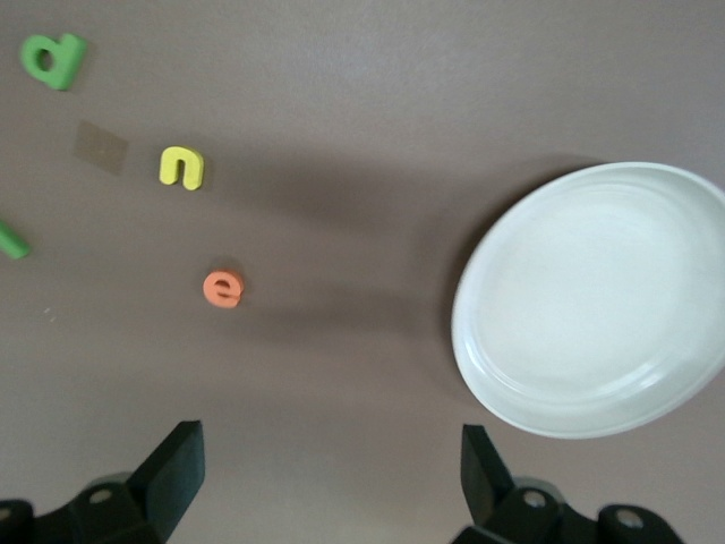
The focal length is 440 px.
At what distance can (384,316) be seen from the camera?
312 millimetres

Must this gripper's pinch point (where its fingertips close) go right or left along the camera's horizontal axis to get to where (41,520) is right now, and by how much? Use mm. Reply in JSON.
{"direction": "left", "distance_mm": 66}

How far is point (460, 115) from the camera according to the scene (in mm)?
266

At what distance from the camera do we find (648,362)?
31.7 cm

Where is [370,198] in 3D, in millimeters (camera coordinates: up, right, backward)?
(48, 4, -283)

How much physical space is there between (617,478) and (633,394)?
99mm

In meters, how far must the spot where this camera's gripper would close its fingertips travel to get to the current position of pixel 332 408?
0.181

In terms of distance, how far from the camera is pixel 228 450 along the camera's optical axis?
0.351m

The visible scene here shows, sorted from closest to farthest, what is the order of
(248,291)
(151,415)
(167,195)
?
(167,195)
(248,291)
(151,415)

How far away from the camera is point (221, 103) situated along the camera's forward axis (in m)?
0.262

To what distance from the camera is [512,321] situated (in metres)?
0.307

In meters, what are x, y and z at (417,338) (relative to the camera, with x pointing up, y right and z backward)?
(-0.047, 0.038, -0.318)

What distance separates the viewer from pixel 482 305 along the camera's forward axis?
0.297 meters

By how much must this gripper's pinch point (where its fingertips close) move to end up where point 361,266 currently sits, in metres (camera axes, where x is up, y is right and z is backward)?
(0.064, 0.008, -0.135)

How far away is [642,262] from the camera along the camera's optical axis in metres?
0.296

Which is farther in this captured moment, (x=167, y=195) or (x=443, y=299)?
(x=443, y=299)

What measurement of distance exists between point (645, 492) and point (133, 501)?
0.420 metres

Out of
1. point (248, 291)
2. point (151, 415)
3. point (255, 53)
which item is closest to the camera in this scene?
point (255, 53)

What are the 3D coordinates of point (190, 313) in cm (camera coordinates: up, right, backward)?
(-2.8, -12.4, -31.0)

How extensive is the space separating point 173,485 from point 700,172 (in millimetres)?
338

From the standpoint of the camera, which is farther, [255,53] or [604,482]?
[604,482]

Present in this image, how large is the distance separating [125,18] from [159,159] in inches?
3.07

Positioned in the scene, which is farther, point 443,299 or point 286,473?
point 286,473

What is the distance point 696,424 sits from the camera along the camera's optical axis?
349 millimetres

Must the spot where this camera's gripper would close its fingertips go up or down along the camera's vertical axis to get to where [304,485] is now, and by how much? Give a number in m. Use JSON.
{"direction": "down", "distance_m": 0.117}

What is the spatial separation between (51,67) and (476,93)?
0.250 meters

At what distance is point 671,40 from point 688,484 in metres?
0.351
